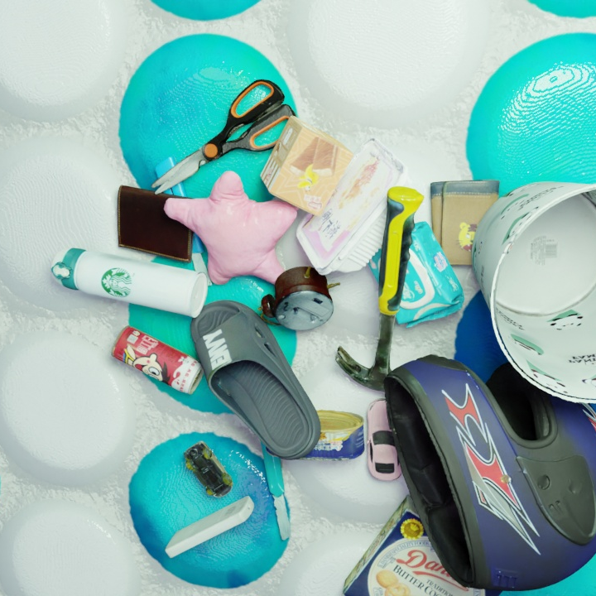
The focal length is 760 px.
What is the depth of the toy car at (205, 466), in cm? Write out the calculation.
Opposite edges: (190, 446), (226, 494)
True size parallel to the image plane ≈ 9.1 cm
Apparent size = √((226 - 190)² + (494 - 446)²) = 60 px
Depth = focal length · true size / apparent size = 760 · 9.1 / 60 = 115.3 cm
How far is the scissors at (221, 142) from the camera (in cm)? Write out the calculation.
Opposite edges: (269, 80), (159, 193)
True size parallel to the image plane ≈ 22.0 cm
Apparent size = √((269 - 159)² + (193 - 80)²) = 158 px
Depth = focal length · true size / apparent size = 760 · 22.0 / 158 = 105.8 cm
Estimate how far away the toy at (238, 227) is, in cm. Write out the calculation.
Opposite edges: (164, 210), (297, 210)
True size parallel to the image plane ≈ 18.4 cm
Apparent size = 297 - 164 = 133 px
Depth = focal length · true size / apparent size = 760 · 18.4 / 133 = 105.1 cm
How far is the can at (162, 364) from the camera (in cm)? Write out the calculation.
Opposite edges: (117, 339), (199, 381)
True size parallel to the image plane ≈ 13.8 cm
Apparent size = √((199 - 117)² + (381 - 339)²) = 92 px
Depth = focal length · true size / apparent size = 760 · 13.8 / 92 = 114.0 cm
